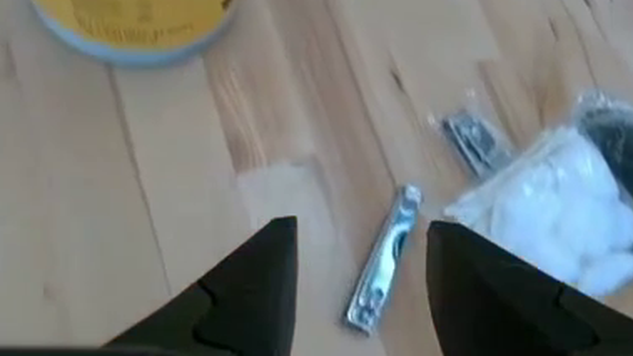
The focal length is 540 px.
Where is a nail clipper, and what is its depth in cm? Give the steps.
Pixel: (381, 279)
Opposite edges: (356, 329), (413, 186)
Size in the image = √((413 − 356)² + (329 − 186)²) = 154 px
True size ≈ 7.7 cm
Distance = focal length × true size / size in the image = 540 × 7.7 / 154 = 27.0 cm
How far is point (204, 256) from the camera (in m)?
0.25
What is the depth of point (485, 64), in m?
0.32
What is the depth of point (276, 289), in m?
0.08
